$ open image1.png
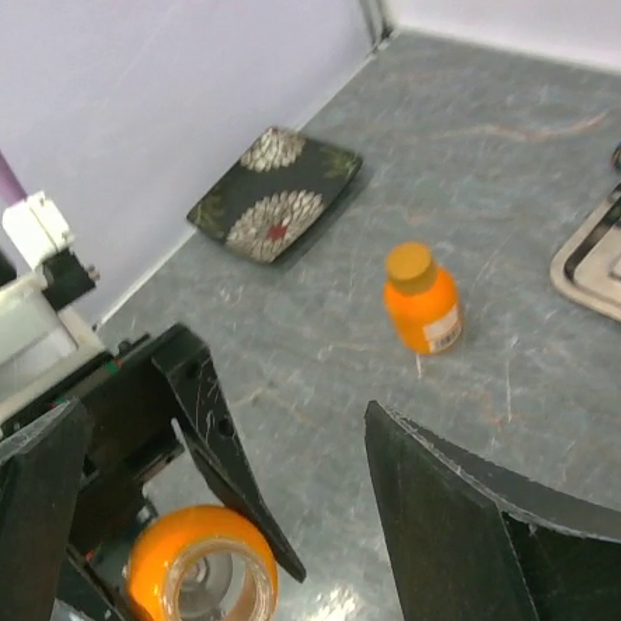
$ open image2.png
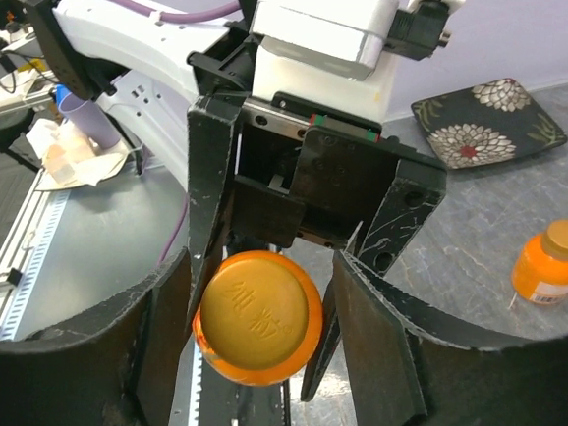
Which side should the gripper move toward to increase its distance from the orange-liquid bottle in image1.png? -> left
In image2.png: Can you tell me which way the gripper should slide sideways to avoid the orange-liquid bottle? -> left
